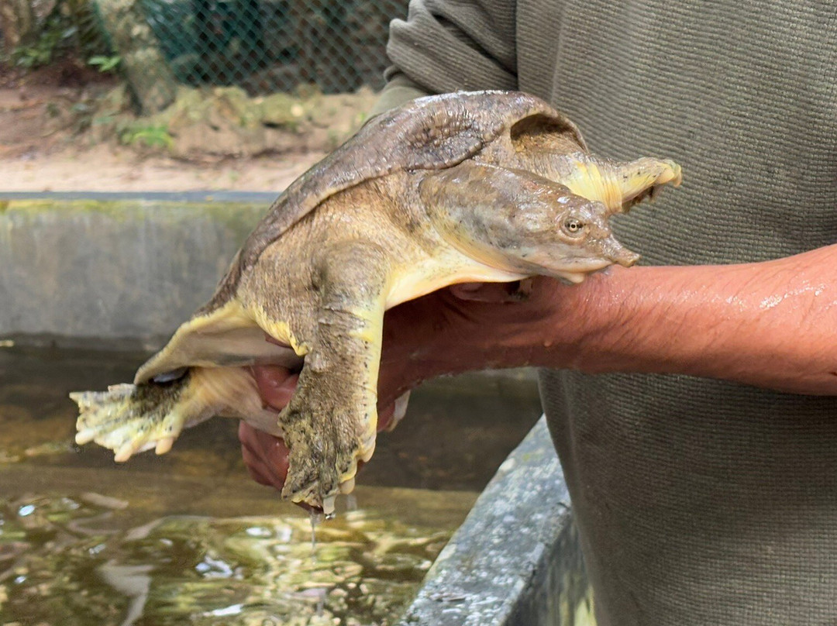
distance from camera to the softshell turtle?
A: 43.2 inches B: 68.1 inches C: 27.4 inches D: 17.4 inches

C: 27.4 inches

